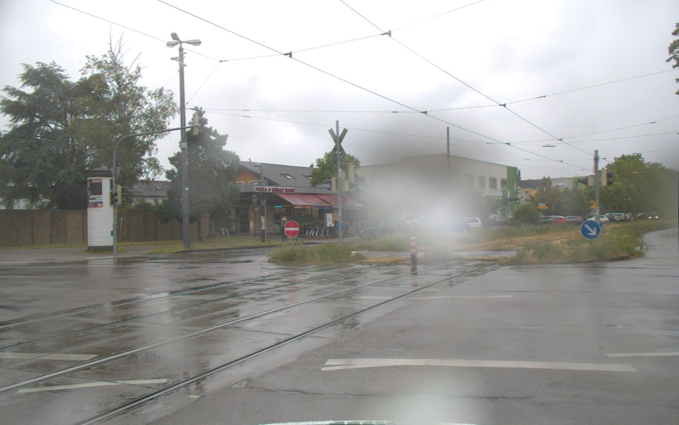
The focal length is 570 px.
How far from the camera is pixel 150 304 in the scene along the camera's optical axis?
1035 centimetres

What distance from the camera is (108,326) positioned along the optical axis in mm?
8570

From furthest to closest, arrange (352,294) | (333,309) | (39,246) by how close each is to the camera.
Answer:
(39,246) → (352,294) → (333,309)

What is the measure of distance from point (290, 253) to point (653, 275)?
10996 millimetres

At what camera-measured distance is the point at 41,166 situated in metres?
57.5

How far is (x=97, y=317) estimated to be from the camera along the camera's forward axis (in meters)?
9.16

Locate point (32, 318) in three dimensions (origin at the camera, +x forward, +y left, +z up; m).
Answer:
(9.46, 5.18, -1.73)

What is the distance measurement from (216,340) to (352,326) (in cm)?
187

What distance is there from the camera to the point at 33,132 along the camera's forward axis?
61.3 meters

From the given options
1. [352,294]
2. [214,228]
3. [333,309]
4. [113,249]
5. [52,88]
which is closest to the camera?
[333,309]

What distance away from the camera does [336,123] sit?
2346 cm

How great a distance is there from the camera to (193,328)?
814 cm

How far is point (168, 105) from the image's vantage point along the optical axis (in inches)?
1542

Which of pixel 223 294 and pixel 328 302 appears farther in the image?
pixel 223 294

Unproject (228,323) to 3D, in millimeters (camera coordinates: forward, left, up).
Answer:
(8490, 1729, -1614)

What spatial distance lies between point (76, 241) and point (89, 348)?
118 ft

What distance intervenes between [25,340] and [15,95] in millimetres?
61284

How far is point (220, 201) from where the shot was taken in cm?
3829

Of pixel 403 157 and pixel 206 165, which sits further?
pixel 403 157

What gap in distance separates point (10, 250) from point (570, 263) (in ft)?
102

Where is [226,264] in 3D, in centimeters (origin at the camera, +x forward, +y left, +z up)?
(1853, 386, -171)

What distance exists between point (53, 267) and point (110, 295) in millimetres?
31434
